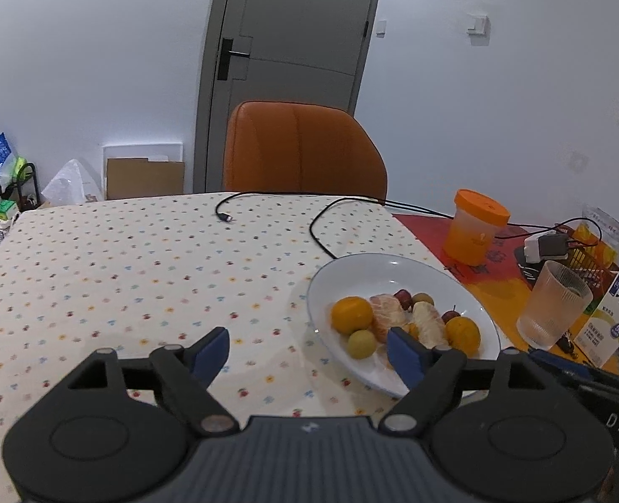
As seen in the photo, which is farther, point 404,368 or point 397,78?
point 397,78

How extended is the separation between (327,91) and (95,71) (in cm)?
126.6

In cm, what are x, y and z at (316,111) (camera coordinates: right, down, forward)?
(1.7, -35.9, 74.9)

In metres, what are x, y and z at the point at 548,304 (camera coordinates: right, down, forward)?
(0.295, 0.064, 0.300)

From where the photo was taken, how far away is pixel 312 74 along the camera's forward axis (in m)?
1.505

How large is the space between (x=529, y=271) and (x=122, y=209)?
0.759 metres

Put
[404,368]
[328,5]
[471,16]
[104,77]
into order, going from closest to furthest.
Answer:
1. [404,368]
2. [471,16]
3. [104,77]
4. [328,5]

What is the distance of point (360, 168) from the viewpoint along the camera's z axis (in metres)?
0.792

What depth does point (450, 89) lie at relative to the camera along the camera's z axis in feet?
3.260

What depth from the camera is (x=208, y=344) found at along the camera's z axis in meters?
0.118

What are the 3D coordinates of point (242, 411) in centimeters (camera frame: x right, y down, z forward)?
(-5.1, 12.2, 21.2)

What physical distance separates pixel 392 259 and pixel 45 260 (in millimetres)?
451

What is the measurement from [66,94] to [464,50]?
184.2 cm

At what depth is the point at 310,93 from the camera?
61.37 inches

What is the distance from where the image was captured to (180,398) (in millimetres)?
67

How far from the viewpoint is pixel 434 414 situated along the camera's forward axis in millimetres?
63

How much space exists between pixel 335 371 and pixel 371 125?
59.61 inches

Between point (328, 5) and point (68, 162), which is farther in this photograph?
point (328, 5)

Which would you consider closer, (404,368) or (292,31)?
(404,368)

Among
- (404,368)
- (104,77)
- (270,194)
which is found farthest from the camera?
(104,77)

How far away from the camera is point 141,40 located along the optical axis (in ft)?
3.671

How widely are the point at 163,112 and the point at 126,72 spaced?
12.31 inches

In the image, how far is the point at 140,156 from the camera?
1.425 m
